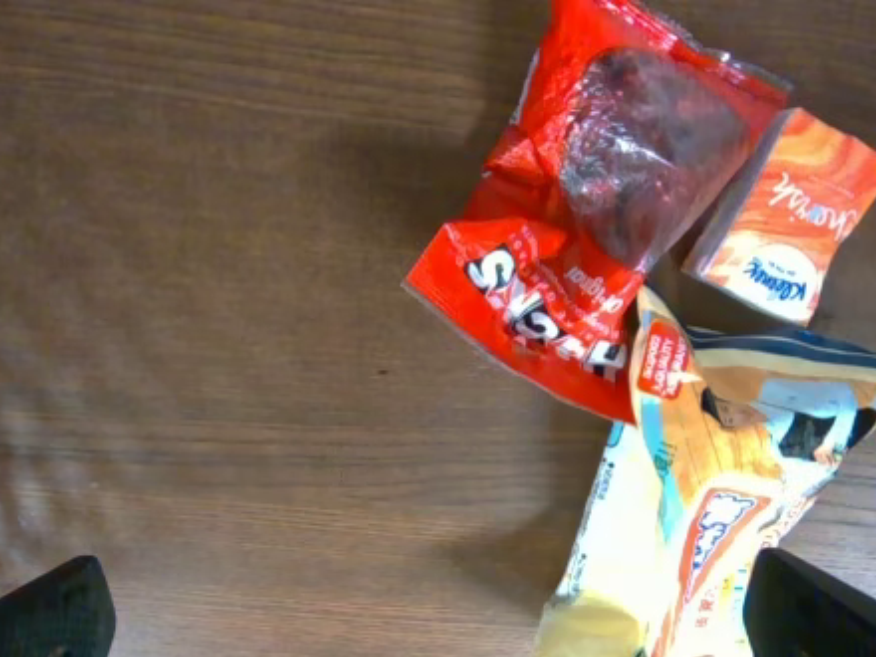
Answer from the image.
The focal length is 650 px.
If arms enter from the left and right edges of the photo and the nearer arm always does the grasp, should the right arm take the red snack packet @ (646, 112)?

yes

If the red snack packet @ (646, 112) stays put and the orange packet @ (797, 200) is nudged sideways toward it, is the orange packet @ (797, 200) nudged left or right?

left

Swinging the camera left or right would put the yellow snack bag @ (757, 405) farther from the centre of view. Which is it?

left

